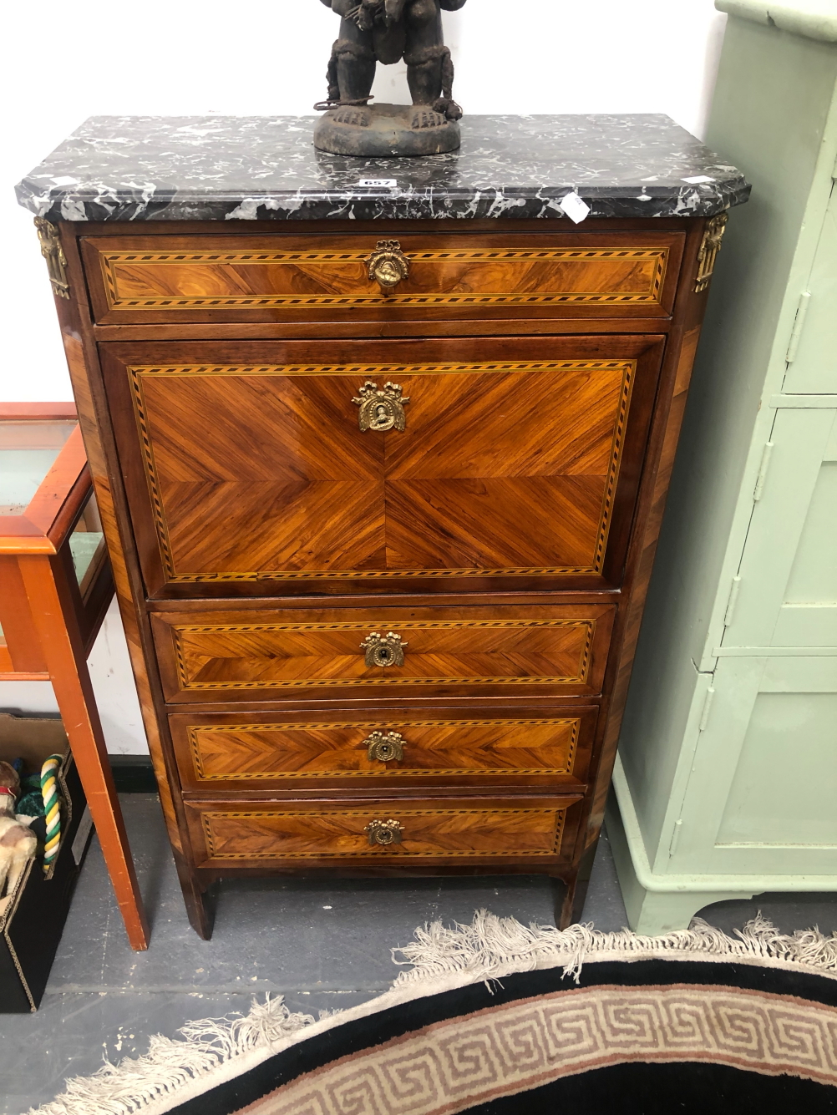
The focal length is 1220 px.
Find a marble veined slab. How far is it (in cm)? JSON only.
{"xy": [396, 187], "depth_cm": 135.2}
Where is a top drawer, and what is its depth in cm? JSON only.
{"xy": [359, 293], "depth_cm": 140.2}
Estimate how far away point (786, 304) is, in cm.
145.4
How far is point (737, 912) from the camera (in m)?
2.03
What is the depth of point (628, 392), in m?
1.49
